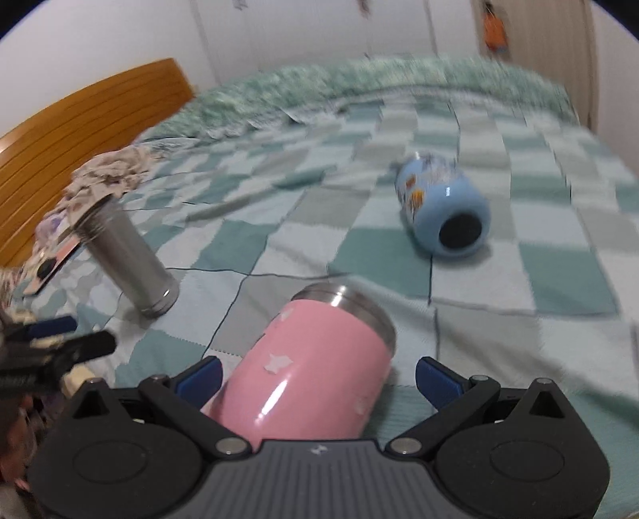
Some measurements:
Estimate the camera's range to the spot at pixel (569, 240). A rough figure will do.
about 0.25 m
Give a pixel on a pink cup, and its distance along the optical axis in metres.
(312, 367), 0.12 m
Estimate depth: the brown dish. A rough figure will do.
brown dish not found
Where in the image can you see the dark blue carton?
not in view
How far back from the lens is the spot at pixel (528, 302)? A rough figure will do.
about 0.21 m
